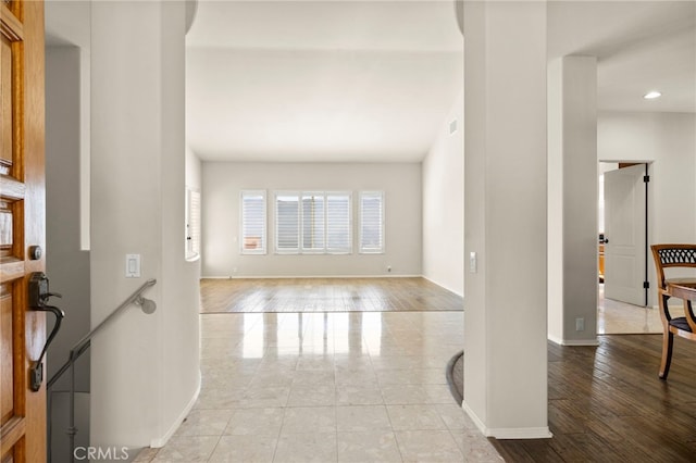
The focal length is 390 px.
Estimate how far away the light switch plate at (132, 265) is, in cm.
222.7
